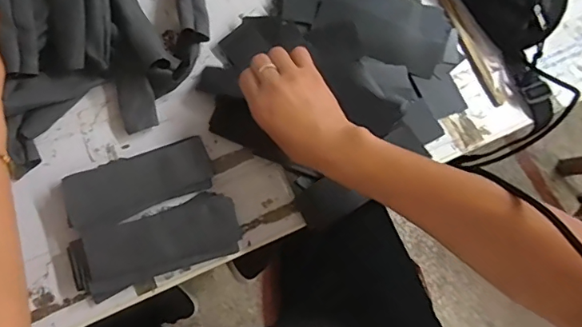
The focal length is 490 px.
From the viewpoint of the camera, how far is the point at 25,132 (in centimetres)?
47.5

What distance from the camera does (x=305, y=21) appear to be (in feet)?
1.901

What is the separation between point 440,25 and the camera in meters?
0.629

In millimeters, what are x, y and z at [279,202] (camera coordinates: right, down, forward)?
(-16, 41, 543)

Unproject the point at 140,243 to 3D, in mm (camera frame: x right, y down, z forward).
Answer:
(-148, 79, 472)

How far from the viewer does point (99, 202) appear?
0.475 metres

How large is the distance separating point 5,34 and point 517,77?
58.3 cm

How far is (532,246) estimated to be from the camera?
41.2 centimetres

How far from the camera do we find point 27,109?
47.2 cm

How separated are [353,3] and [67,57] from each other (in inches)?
13.24

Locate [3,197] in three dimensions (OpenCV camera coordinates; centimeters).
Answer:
(-22.2, 2.8, 35.1)

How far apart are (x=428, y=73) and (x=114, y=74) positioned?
36.4cm

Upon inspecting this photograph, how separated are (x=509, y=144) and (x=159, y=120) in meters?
0.409

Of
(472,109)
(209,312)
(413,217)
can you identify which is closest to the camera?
(413,217)

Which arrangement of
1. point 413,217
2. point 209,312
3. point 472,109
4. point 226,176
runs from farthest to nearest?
point 209,312, point 472,109, point 226,176, point 413,217

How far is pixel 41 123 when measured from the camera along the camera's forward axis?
48.3 centimetres

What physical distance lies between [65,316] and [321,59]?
1.292ft

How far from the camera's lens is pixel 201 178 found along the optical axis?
20.13 inches

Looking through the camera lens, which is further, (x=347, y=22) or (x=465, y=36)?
(x=465, y=36)

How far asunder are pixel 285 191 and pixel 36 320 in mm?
283

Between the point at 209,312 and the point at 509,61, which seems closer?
the point at 509,61

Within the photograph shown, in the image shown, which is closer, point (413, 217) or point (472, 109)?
point (413, 217)

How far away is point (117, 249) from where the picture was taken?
465mm
